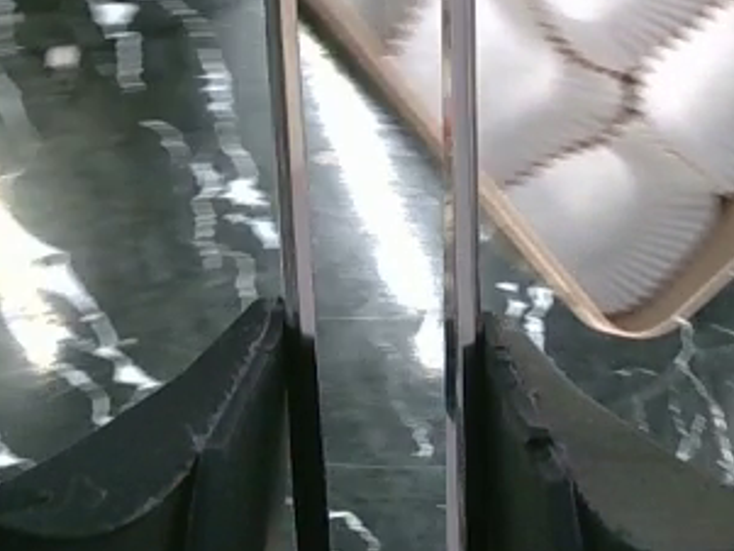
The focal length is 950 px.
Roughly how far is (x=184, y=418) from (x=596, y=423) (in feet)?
0.135

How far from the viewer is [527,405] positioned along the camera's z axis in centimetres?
10.0

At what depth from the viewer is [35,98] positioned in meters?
0.293

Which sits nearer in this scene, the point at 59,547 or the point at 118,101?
the point at 59,547

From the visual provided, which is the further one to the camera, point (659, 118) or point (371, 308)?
point (371, 308)

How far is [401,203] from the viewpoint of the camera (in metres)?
0.330

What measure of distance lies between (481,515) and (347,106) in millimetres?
212

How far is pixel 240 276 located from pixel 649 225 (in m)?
0.142

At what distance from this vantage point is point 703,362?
1.245 ft

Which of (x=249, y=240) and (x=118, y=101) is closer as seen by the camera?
(x=118, y=101)

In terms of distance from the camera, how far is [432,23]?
11.22 inches

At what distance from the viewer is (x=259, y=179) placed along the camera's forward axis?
0.317m

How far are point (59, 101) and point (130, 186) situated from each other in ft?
0.113

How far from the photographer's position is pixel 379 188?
0.326m

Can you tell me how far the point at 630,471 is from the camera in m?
0.083

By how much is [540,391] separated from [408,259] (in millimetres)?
234

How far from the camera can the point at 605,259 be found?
32.5 centimetres

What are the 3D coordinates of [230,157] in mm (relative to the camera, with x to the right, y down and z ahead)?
(-45, -39, 312)

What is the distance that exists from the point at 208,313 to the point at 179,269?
0.061 feet

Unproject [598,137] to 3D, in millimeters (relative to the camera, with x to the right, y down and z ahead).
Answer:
(80, -47, 322)

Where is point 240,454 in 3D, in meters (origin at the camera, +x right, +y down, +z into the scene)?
(-0.011, 0.016, 0.087)

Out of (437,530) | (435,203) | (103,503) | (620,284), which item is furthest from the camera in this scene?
(437,530)

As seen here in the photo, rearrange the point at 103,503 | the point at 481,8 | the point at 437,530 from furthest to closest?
the point at 437,530
the point at 481,8
the point at 103,503
